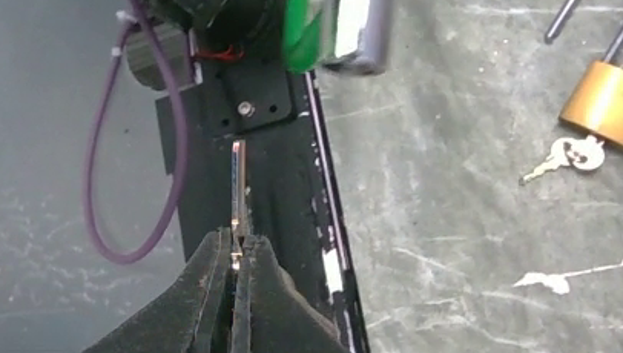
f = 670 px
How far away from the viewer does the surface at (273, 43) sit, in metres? Close to 0.520 metres.
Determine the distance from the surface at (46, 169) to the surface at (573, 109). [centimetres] 41.9 centimetres or so.
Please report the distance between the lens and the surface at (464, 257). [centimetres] The camera is 45.8 centimetres from the surface at (464, 257).
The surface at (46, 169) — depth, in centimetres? It's 56.4 centimetres away.
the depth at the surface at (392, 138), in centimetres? About 48.7 centimetres.
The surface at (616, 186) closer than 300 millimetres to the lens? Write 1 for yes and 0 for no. 0
